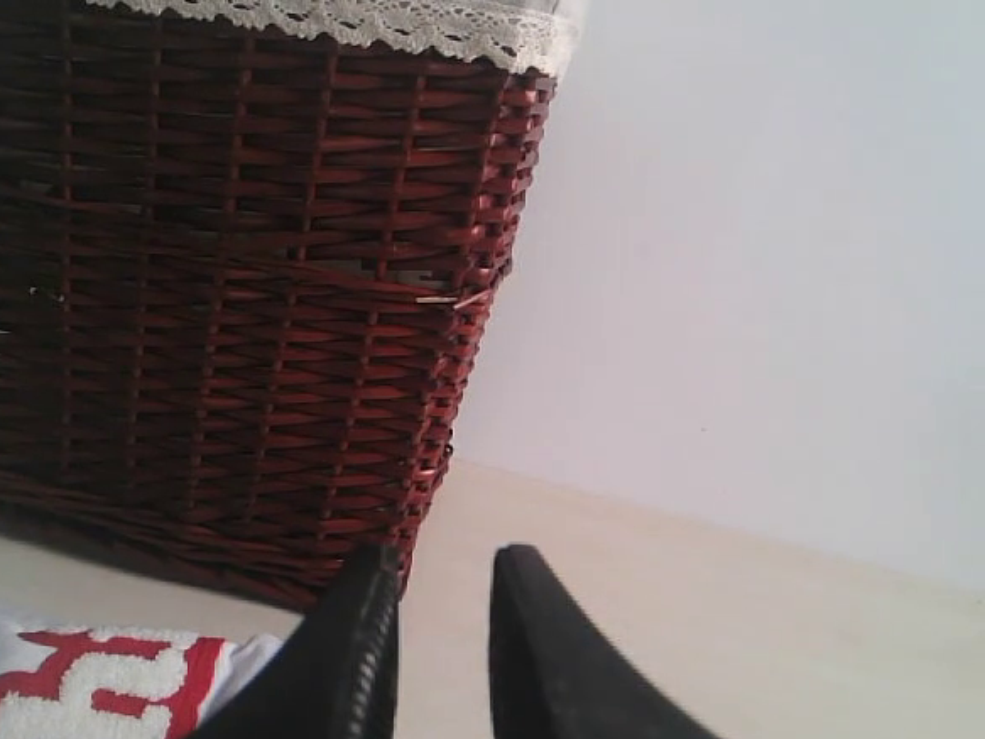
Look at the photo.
* **the basket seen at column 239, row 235 camera depth:** 412 millimetres
* **three-part TCP move to the white cloth seen at column 521, row 34:** Right 37 millimetres; up 82 millimetres; forward 281 millimetres
* **the basket sideways correction:** Left 96 millimetres
